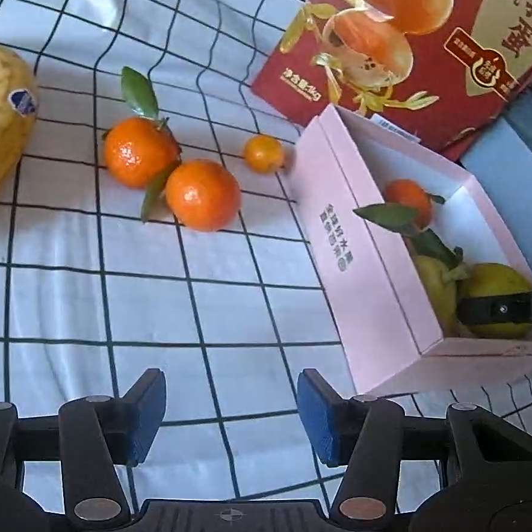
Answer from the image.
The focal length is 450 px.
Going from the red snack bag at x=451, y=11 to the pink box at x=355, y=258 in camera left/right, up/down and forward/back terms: 12 cm left, 22 cm down and 5 cm back.
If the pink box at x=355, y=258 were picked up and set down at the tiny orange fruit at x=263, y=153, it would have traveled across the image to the left.
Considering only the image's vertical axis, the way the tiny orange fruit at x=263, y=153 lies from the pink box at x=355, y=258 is up.
